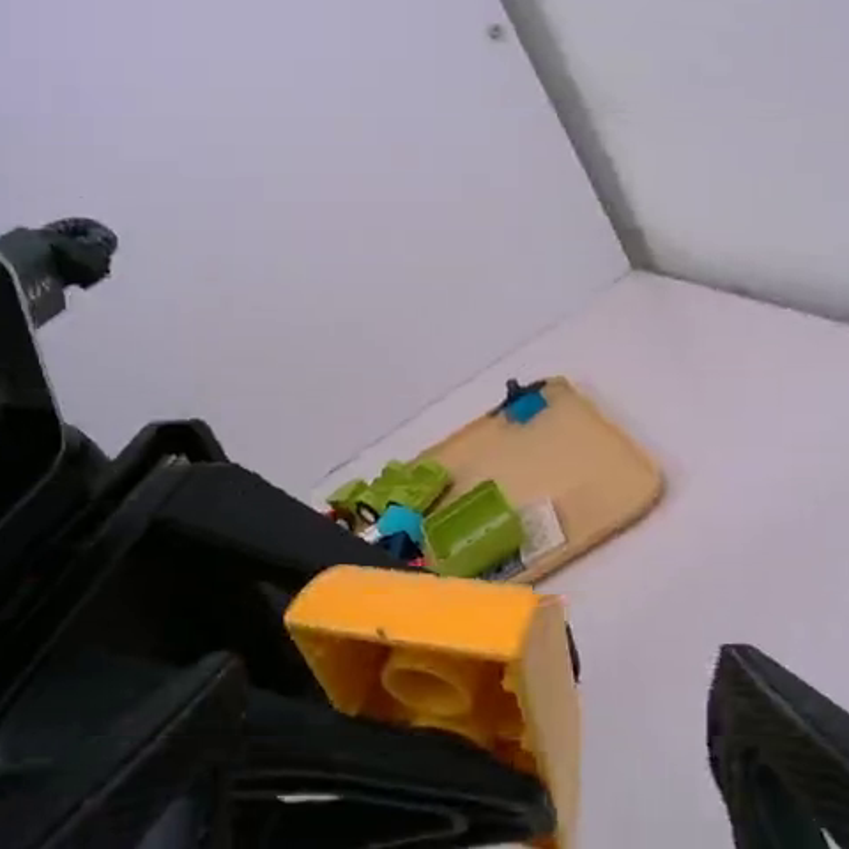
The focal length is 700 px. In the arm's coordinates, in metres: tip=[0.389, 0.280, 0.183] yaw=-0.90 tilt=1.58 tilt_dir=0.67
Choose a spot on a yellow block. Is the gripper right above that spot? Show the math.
Yellow block: pixel (413, 611)
Where the gripper would land: (483, 686)
Gap right in the picture ≈ -0.001 m
Gap up in the picture ≈ 0.000 m
Picture right, in the arm's axes = (cos(yaw), sin(yaw)) = (cos(-0.90), sin(-0.90)) = (0.622, -0.783)
Picture up, in the arm's axes = (-sin(yaw), cos(yaw)) = (0.783, 0.622)
Move = gap right × picture right + gap up × picture up = -0.001 × (0.622, -0.783) + 0.000 × (0.783, 0.622) = (-0.001, 0.001) m
New position = tip + move = (0.389, 0.280) + (-0.001, 0.001) = (0.388, 0.281) m
Distance to move = √((-0.001)² + 0.001²) = 0.001 m
Lined up (within 0.02 m)? 0.001 < 0.02, so yes
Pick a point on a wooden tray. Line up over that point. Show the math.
Wooden tray: pixel (632, 499)
Where the gripper would land: (483, 686)
Gap right in the picture ≈ 0.003 m
Gap up in the picture ≈ 0.345 m
Picture right, in the arm's axes = (cos(yaw), sin(yaw)) = (cos(-0.90), sin(-0.90)) = (0.622, -0.783)
Picture up, in the arm's axes = (-sin(yaw), cos(yaw)) = (0.783, 0.622)
Move = gap right × picture right + gap up × picture up = 0.003 × (0.622, -0.783) + 0.345 × (0.783, 0.622) = (0.272, 0.212) m
New position = tip + move = (0.389, 0.280) + (0.272, 0.212) = (0.661, 0.492) m
Distance to move = √(0.272² + 0.212²) = 0.345 m
Lined up before moving (within 0.02 m)? 0.345 ≥ 0.02, so no
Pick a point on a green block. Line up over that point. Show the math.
Green block: pixel (474, 529)
Where the gripper would land: (483, 686)
Gap right in the picture ≈ -0.108 m
Gap up in the picture ≈ 0.355 m
Picture right, in the arm's axes = (cos(yaw), sin(yaw)) = (cos(-0.90), sin(-0.90)) = (0.622, -0.783)
Picture up, in the arm's axes = (-sin(yaw), cos(yaw)) = (0.783, 0.622)
Move = gap right × picture right + gap up × picture up = -0.108 × (0.622, -0.783) + 0.355 × (0.783, 0.622) = (0.211, 0.305) m
New position = tip + move = (0.389, 0.280) + (0.211, 0.305) = (0.600, 0.585) m
Distance to move = √(0.211² + 0.305²) = 0.371 m
Lined up before moving (within 0.02 m)? 0.371 ≥ 0.02, so no
